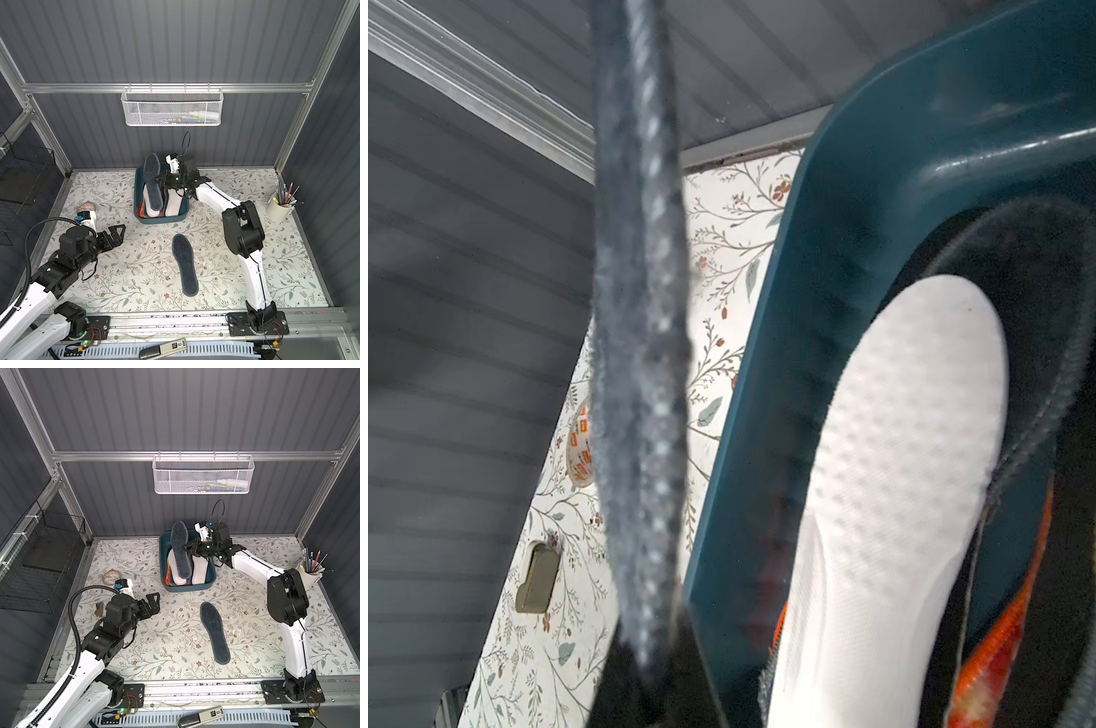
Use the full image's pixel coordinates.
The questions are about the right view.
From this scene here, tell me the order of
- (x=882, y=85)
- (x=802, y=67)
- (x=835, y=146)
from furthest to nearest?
(x=802, y=67) > (x=835, y=146) > (x=882, y=85)

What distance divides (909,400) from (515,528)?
0.60 metres

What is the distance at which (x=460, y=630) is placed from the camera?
0.59 meters

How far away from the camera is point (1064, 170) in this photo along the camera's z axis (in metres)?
0.23

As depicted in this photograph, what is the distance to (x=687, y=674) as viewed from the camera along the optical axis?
0.07 metres

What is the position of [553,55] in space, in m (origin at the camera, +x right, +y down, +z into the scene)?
(-0.179, -0.286, 0.437)

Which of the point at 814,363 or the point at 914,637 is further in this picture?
the point at 814,363

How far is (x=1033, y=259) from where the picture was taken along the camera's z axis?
0.661 ft

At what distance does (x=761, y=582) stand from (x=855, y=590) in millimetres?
72

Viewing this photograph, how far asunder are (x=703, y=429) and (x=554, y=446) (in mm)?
266

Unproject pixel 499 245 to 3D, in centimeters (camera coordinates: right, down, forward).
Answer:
(-29.5, -14.1, 54.4)

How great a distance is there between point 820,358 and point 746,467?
0.237 feet

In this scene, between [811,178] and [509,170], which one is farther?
[509,170]

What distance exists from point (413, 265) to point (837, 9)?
0.48 meters

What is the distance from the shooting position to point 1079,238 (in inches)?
7.68

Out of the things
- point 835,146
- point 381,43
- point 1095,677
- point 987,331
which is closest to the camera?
point 1095,677

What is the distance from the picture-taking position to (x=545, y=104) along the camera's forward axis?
0.52 metres

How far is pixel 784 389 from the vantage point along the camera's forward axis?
0.26 metres

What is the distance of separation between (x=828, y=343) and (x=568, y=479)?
348mm

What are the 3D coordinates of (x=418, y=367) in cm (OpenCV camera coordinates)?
(-38.2, 0.4, 50.7)

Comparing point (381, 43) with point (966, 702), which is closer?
point (966, 702)

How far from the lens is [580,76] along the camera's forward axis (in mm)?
459

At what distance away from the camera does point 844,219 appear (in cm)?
27.4
